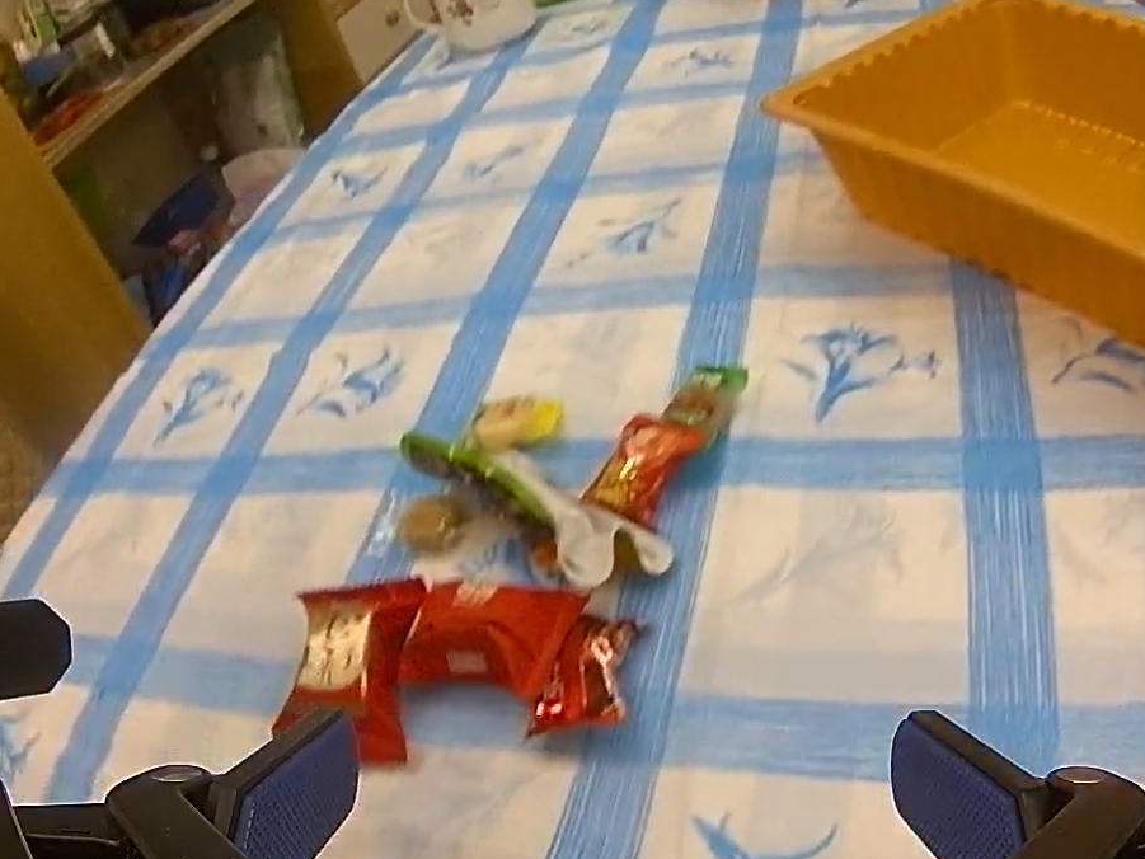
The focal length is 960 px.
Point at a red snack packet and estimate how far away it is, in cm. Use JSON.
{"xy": [475, 634], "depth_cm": 30.8}
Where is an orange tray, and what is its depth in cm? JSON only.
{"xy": [1012, 128], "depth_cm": 47.4}
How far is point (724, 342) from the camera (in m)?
0.41
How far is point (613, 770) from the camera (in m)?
0.29
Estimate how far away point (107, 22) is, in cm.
100.0
